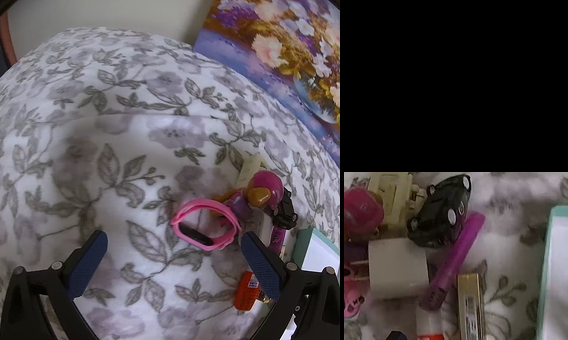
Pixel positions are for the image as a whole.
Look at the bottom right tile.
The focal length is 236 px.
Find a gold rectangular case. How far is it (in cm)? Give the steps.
Position in the image: (473, 333)
Edges: (459, 334), (485, 332)
Apparent size = √((485 − 459)² + (334 − 332)²) = 26 px
Actual size ≈ 1.7 cm
Depth = focal length × actual size / apparent size = 236 × 1.7 / 26 = 15.4 cm
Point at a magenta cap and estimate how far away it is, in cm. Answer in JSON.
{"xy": [357, 214], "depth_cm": 13.1}
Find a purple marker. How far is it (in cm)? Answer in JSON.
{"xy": [457, 253], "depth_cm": 15.8}
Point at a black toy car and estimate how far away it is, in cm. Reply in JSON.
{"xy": [442, 212], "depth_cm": 14.9}
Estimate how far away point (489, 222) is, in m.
0.181
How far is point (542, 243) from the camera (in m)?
0.172
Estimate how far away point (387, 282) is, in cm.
14.8
